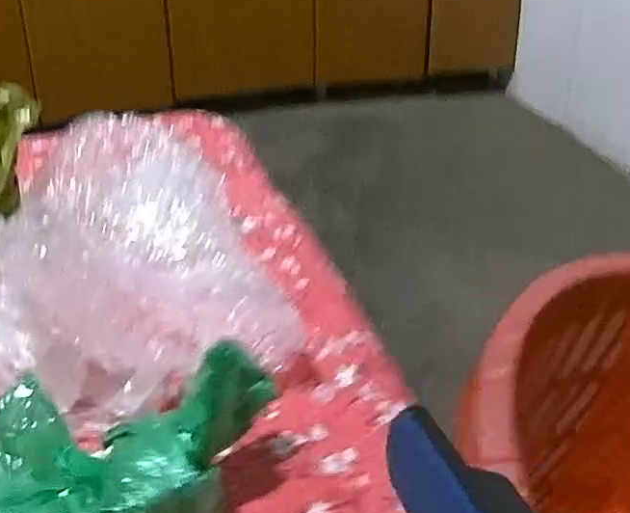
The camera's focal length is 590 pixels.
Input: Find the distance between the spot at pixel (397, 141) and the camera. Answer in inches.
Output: 62
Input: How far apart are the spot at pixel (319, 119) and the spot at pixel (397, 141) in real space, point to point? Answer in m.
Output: 0.24
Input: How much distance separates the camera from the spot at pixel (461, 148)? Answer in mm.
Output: 1579
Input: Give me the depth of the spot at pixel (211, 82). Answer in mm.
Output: 1589
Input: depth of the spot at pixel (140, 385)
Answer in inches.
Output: 8
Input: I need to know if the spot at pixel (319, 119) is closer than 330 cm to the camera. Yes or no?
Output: yes
